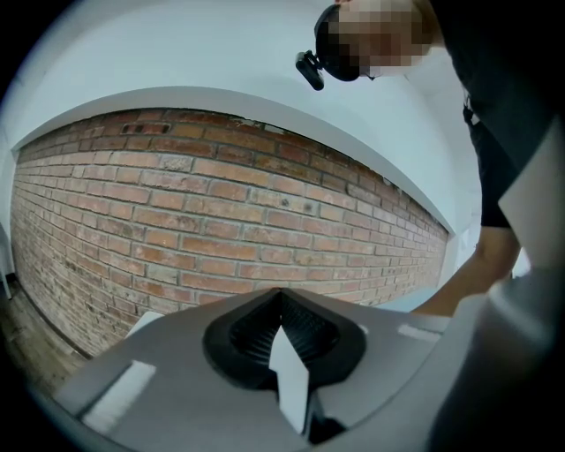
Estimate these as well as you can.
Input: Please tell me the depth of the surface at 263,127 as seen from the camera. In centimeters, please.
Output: 31.0 cm
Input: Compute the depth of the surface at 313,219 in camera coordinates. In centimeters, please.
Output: 37.4 cm
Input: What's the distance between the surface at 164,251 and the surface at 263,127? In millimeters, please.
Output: 407 mm
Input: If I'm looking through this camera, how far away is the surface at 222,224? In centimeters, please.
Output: 30.3 cm
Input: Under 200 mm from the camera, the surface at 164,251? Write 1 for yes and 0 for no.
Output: 0
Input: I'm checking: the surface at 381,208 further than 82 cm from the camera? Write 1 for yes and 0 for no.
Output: 0
